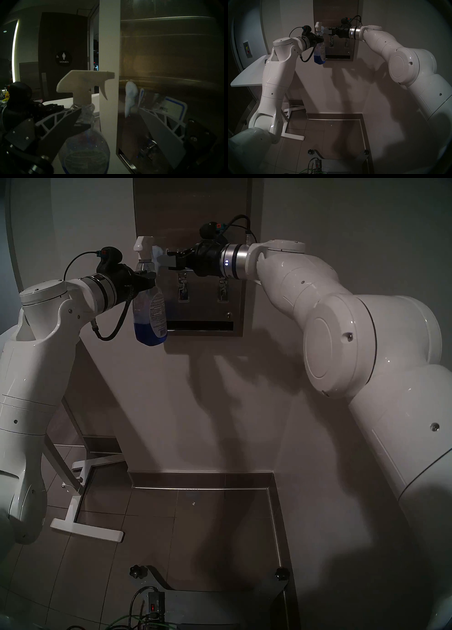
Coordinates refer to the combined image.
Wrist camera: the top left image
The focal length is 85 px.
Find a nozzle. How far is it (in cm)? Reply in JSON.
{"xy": [84, 80], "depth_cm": 15.0}
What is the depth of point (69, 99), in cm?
84.0
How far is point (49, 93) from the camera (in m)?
1.477
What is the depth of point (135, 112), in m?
0.186
